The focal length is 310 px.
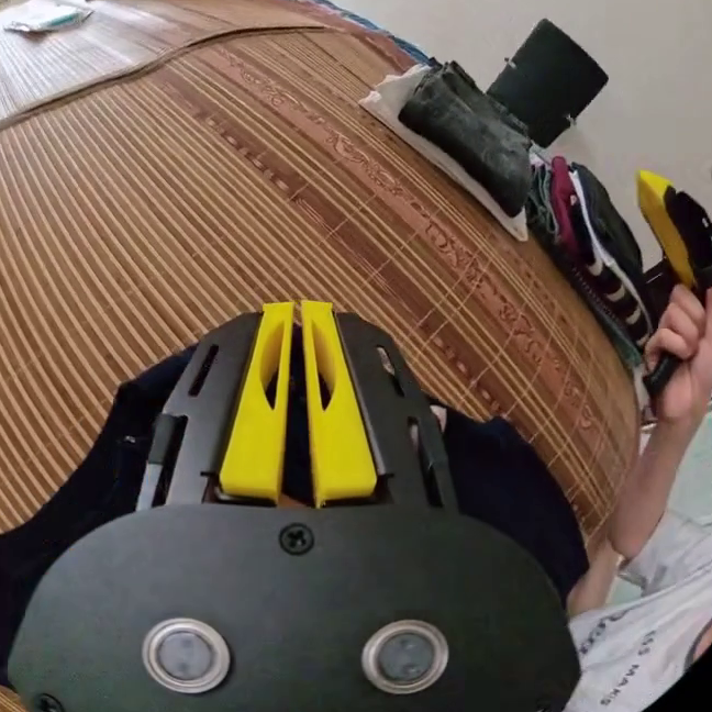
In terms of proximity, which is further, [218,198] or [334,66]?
[334,66]

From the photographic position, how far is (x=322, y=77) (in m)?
0.46

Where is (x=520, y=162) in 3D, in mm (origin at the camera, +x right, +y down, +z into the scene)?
(368, -382, 531)

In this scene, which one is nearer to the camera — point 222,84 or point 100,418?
point 100,418

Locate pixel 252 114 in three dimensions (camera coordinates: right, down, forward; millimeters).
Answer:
(-148, -371, 364)

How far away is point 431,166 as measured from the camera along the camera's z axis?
50.2 centimetres

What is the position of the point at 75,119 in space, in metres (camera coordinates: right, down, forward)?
(-0.405, -0.341, 0.237)

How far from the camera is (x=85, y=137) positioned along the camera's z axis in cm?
24.2

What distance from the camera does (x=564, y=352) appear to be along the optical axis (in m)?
0.54

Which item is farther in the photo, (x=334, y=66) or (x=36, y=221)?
(x=334, y=66)

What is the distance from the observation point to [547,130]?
191.7cm

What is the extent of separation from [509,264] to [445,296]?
0.20 meters

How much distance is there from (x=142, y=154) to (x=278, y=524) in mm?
454

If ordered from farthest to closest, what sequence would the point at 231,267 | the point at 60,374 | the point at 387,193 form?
the point at 387,193
the point at 231,267
the point at 60,374

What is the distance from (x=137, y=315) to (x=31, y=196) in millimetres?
229

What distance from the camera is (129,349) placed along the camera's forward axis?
238 millimetres

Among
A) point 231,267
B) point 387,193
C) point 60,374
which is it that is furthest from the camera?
point 387,193

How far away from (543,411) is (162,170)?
0.67 m

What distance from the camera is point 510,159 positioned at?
515mm

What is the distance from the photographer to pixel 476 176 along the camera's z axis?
49.0 centimetres

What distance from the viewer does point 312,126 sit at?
399 mm

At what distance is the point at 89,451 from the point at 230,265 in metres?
0.24

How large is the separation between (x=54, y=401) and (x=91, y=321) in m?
0.09
